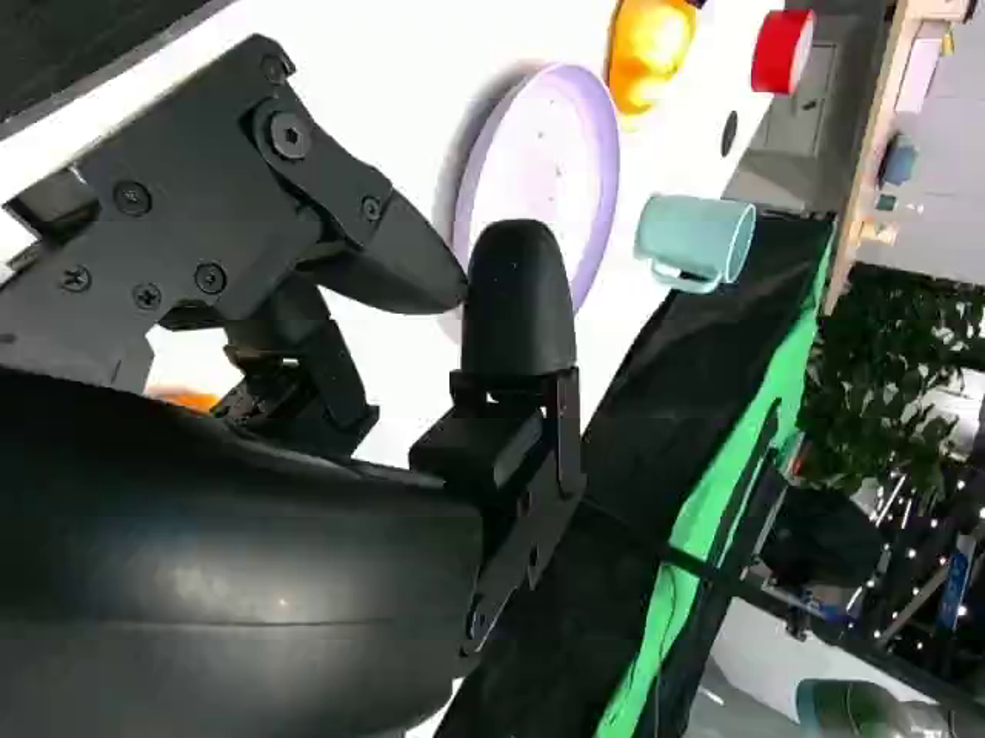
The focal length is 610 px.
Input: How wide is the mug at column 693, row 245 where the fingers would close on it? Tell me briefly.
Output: The mug at column 693, row 245 is roughly 11.5 cm across.
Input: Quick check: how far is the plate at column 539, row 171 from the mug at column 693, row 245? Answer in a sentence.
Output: distance from the plate at column 539, row 171 to the mug at column 693, row 245 is roughly 22.5 cm
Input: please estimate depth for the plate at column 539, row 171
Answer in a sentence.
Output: The plate at column 539, row 171 appears at a camera distance of 41.0 cm.
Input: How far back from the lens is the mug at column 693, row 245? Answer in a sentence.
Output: The camera sees the mug at column 693, row 245 at a depth of 56.9 cm.
